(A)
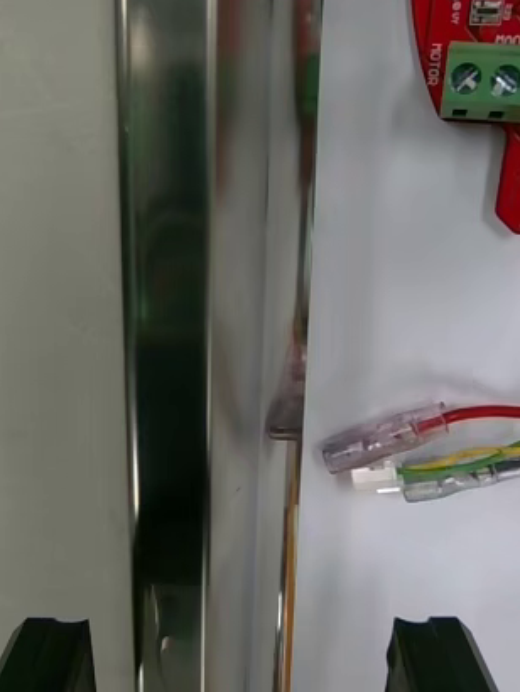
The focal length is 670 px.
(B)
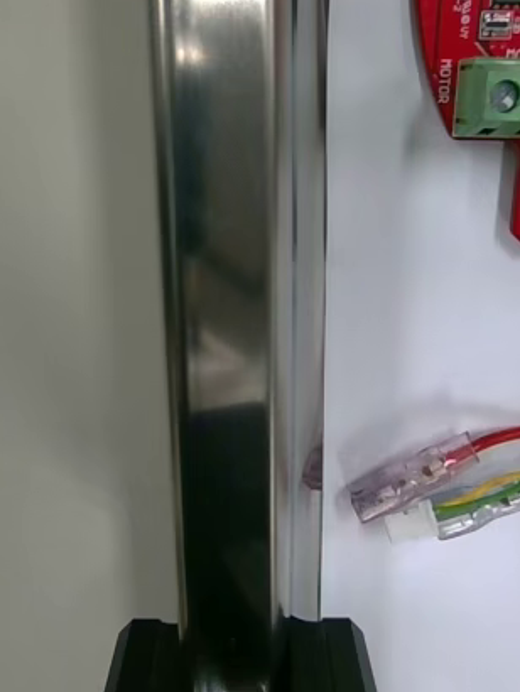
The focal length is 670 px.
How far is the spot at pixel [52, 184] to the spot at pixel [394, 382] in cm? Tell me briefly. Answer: Roughly 6.6 centimetres.
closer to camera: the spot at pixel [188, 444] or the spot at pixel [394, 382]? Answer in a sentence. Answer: The spot at pixel [188, 444] is closer to the camera.
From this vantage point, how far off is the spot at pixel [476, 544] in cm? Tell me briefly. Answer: 13.1 centimetres from the camera.
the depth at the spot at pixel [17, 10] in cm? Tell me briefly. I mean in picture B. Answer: 9.3 centimetres.
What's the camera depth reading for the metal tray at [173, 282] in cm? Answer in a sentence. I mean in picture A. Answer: I'd estimate 8.2 centimetres.
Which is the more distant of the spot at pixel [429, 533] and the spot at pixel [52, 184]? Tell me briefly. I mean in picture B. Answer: Probably the spot at pixel [429, 533].
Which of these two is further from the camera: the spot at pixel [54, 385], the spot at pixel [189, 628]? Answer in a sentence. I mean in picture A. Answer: The spot at pixel [54, 385] is further.
